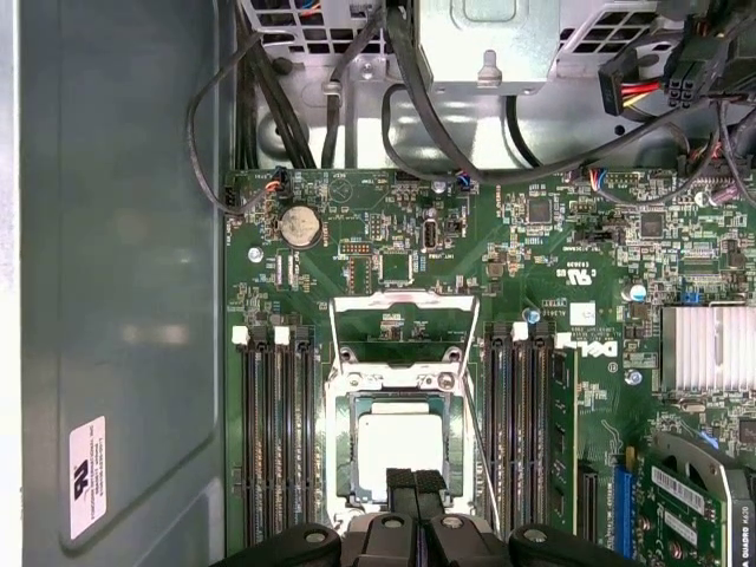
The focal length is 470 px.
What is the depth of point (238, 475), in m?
0.24
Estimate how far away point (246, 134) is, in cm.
25.5
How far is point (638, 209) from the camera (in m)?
0.24
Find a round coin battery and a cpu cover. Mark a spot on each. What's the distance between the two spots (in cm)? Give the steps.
Round coin battery: at (301, 226), depth ≈ 23.6 cm
Cpu cover: at (435, 301), depth ≈ 23.8 cm
Gap in the image plane ≈ 7.7 cm
Depth gap = 23.8 − 23.6 = 0.2 cm
Total distance = √(gap in the image plane² + depth gap²) = √(7.7² + 0.2²) = 7.7 cm
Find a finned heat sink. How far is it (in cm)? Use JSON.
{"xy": [709, 347], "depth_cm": 22.9}
